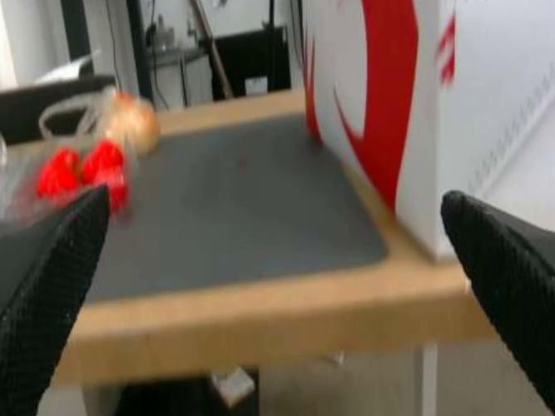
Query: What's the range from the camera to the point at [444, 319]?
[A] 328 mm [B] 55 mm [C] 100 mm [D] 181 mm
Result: [D] 181 mm
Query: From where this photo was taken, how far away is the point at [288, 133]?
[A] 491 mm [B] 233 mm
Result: [A] 491 mm
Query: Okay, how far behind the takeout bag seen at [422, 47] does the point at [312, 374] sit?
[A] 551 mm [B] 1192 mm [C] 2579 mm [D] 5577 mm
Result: [B] 1192 mm
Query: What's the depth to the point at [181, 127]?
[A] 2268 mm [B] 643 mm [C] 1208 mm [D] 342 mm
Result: [B] 643 mm
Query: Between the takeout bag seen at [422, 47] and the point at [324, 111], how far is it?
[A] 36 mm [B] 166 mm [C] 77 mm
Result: [B] 166 mm
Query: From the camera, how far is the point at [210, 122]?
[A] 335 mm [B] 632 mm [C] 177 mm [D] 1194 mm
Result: [B] 632 mm
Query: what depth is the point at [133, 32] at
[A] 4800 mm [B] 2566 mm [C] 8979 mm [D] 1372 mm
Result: [D] 1372 mm
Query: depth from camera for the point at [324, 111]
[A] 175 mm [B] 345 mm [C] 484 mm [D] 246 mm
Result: [B] 345 mm
